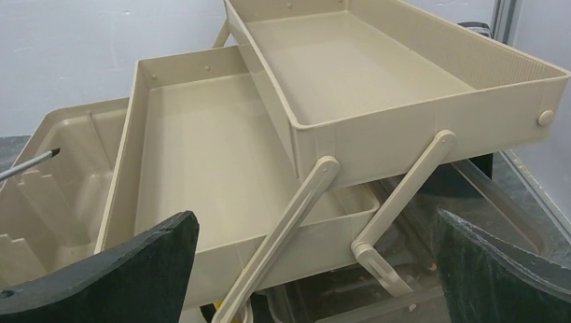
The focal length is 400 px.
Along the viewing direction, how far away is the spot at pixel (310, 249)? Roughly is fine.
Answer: Looks like 10 in.
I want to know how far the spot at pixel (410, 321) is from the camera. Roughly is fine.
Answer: 11 in.
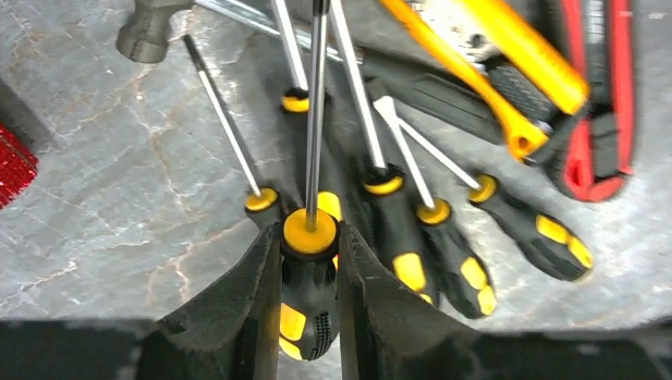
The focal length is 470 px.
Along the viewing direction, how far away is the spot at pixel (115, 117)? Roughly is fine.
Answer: Looks like 7 in.
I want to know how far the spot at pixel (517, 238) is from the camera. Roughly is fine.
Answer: 9 in.
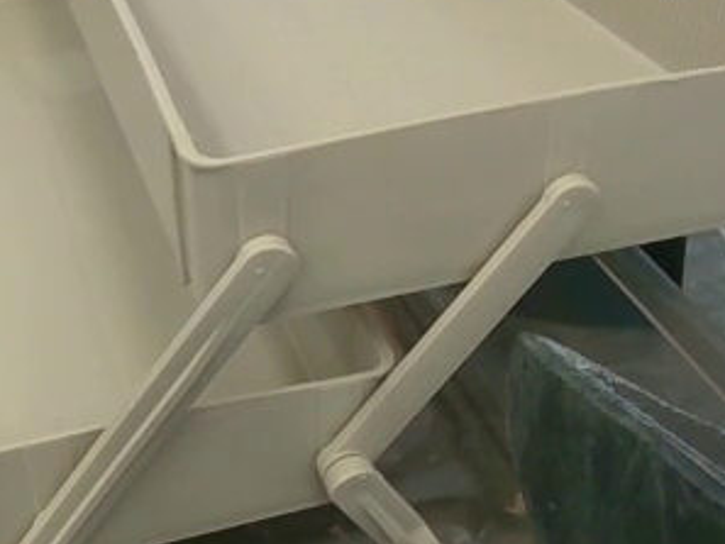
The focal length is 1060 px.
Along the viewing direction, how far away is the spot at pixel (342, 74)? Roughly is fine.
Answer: Looks like 13 in.
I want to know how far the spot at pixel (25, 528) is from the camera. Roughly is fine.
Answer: 9 in.
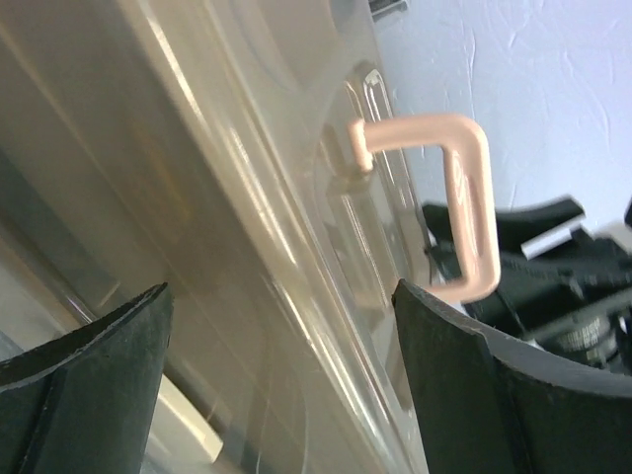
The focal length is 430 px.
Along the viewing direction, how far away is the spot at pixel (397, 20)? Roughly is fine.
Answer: Looks like 22 in.
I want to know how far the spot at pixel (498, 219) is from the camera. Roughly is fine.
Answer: 13 in.
